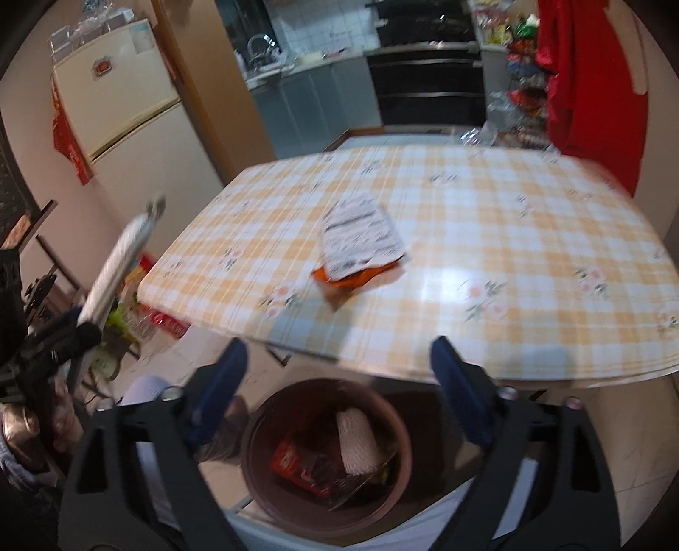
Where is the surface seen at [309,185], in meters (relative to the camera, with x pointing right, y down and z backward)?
(-0.074, -0.206, -0.602)

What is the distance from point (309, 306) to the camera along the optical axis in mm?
352

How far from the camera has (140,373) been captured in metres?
0.96

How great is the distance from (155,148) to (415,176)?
0.98 m

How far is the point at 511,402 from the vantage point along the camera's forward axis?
0.208 feet

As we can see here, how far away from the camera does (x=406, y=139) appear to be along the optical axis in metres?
1.88

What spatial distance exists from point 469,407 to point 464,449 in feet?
2.18

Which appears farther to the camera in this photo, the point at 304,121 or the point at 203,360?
the point at 304,121

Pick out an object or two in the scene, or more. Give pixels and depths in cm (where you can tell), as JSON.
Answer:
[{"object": "brown round bin", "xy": [327, 449]}, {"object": "cream fridge", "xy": [123, 98]}, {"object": "table", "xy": [488, 263], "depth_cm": 31.8}, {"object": "floor", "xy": [160, 359], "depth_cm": 99.1}]

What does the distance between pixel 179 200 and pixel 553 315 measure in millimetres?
1234

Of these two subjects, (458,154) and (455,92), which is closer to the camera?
(458,154)

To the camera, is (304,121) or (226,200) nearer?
(226,200)

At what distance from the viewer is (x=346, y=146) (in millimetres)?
2034

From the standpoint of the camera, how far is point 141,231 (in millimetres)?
133

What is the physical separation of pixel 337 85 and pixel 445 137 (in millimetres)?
1010

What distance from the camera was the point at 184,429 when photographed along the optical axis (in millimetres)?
58

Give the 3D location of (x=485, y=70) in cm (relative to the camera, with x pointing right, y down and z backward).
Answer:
(102.7, -142.4, -121.8)

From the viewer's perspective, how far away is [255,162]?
1.20m
